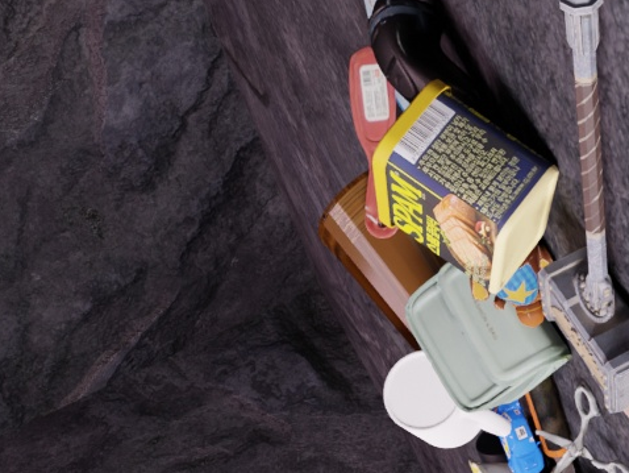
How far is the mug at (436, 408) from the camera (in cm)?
110.2
